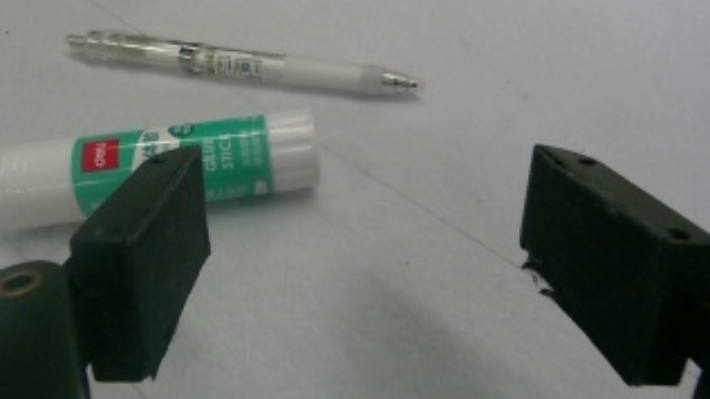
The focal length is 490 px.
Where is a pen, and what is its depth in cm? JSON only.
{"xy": [106, 45], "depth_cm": 20.2}
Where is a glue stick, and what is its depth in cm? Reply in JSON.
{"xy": [48, 180], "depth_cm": 13.8}
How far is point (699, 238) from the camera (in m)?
0.065
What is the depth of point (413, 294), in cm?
13.9
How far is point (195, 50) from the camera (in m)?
0.195
